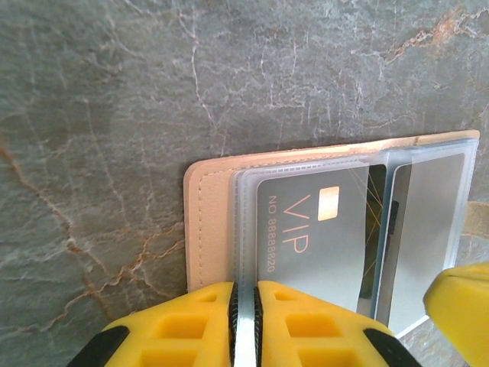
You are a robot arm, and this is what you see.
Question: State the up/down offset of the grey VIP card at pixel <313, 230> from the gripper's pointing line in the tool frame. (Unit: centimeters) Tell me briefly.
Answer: 1.5 centimetres up in the wrist view.

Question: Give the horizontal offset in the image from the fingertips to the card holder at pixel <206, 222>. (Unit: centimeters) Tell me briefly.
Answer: Around 1.1 centimetres to the left.

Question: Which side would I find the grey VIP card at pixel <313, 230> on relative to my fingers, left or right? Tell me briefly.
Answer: That's right.

